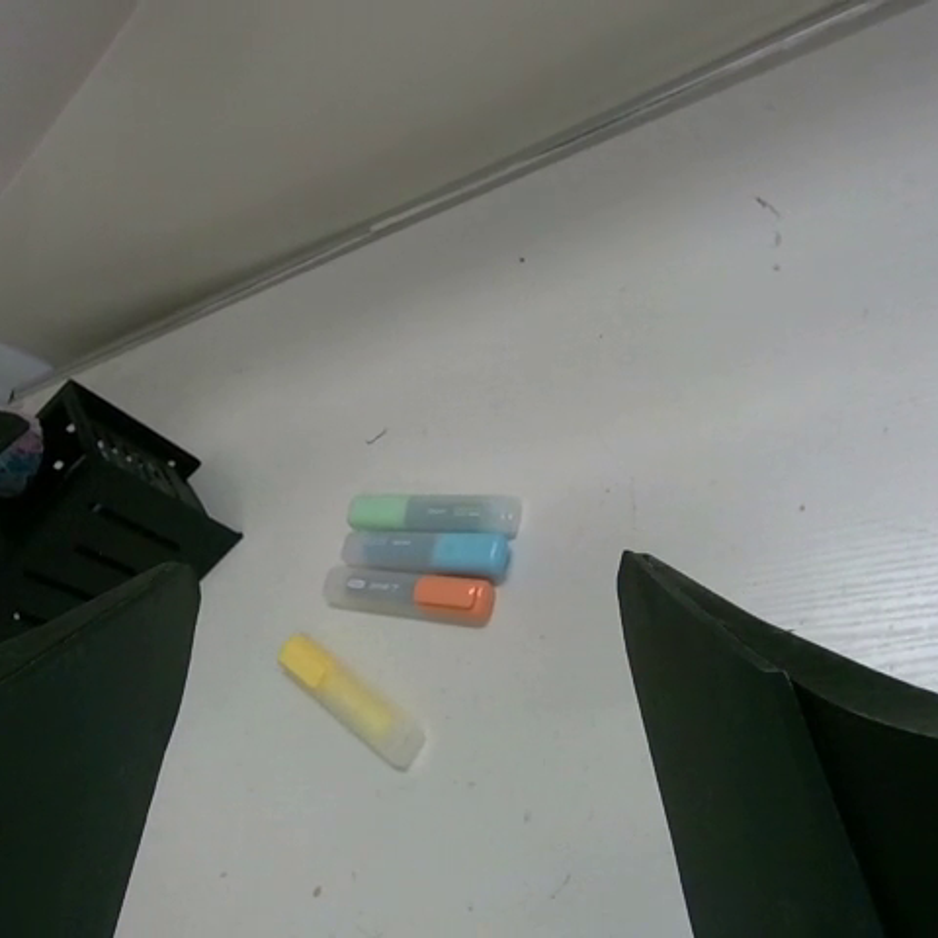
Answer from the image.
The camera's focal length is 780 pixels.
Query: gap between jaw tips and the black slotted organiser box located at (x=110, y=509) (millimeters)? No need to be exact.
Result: 404 millimeters
